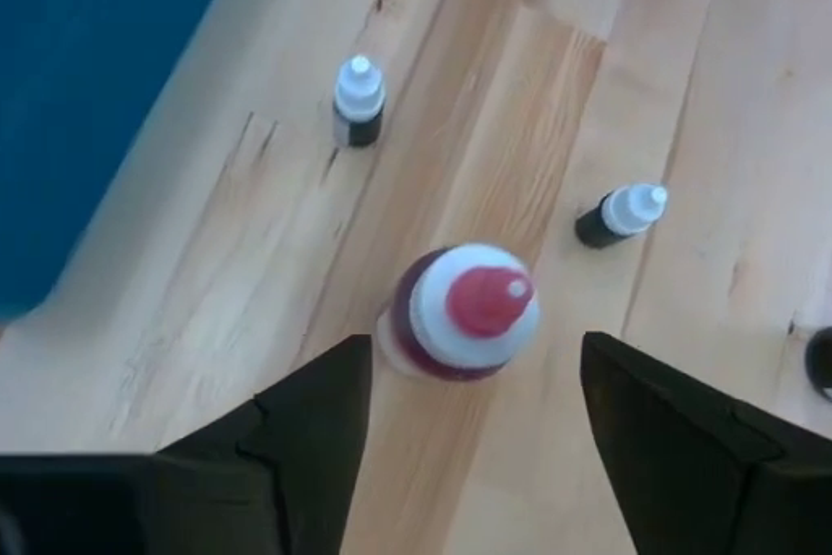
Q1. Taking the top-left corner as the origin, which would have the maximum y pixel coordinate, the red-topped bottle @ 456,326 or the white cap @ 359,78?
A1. the red-topped bottle

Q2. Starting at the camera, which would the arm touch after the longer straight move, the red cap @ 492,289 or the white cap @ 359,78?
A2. the white cap

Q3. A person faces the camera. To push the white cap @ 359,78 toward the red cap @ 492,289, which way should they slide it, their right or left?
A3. left

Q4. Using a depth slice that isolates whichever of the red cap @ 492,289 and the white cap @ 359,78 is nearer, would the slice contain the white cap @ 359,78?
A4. no

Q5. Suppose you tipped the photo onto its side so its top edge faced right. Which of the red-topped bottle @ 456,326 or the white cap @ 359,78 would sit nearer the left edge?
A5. the red-topped bottle

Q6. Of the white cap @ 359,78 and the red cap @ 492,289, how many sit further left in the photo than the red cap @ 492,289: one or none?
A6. one

